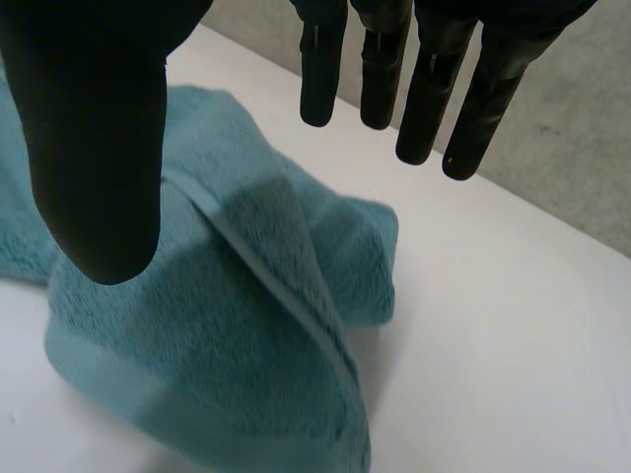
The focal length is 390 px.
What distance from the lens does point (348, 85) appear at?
2.267ft

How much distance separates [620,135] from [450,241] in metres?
0.313

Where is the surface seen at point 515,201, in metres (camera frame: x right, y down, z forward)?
(0.325, -0.051, 0.619)

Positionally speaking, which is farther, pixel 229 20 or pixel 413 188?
pixel 229 20

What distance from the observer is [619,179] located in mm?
568

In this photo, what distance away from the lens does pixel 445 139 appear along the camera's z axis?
0.649 m

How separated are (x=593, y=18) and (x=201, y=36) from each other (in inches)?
24.29

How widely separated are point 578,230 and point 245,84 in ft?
1.891

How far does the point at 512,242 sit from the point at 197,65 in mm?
534

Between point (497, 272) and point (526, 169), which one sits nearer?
point (497, 272)

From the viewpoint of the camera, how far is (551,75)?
55.6 cm

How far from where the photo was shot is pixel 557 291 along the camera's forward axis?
46.9cm

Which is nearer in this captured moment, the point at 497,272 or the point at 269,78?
the point at 497,272

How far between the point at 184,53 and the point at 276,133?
0.789ft

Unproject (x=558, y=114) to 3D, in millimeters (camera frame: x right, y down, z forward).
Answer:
(365, -176, 571)

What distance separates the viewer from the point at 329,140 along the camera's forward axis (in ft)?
1.853

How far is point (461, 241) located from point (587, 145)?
0.271 m

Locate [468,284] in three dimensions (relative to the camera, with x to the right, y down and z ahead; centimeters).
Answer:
(17.5, 5.7, 43.3)

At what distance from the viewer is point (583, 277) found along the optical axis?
505 mm

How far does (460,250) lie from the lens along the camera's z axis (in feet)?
1.563

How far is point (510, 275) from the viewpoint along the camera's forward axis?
18.42 inches
